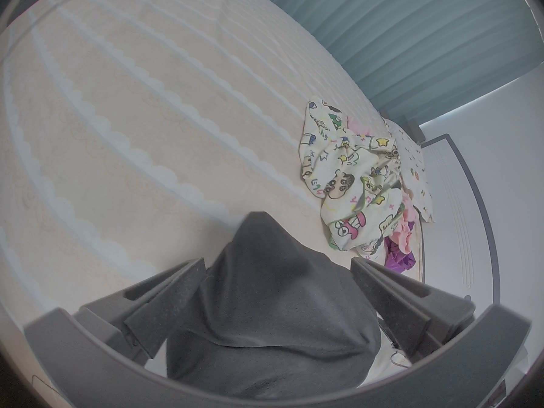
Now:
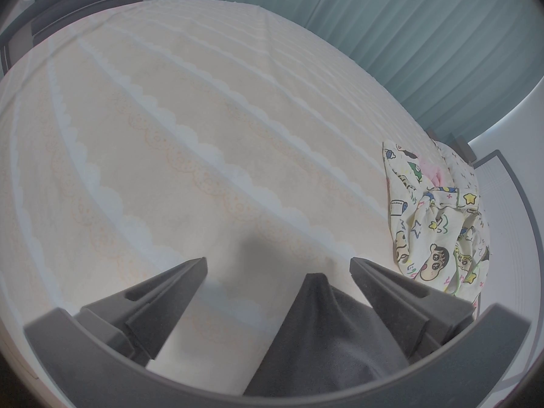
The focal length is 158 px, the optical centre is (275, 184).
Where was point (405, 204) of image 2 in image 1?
[313, 136]
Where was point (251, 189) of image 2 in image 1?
[180, 105]
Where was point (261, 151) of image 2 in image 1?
[192, 85]
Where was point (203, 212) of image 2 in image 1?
[146, 115]
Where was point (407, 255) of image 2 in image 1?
[310, 172]
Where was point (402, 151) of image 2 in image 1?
[327, 106]
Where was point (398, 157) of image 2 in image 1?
[319, 108]
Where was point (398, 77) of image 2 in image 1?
[357, 58]
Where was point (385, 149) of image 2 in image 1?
[310, 101]
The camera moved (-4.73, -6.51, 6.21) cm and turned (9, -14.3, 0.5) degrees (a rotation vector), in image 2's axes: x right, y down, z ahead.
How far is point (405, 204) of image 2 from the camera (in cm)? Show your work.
In image 1: (313, 136)
Lens distortion: too large to triangulate
Estimated depth ≈ 16.9 cm
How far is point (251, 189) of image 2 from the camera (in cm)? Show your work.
In image 1: (180, 105)
Lens distortion: too large to triangulate
Estimated depth ≈ 11.9 cm
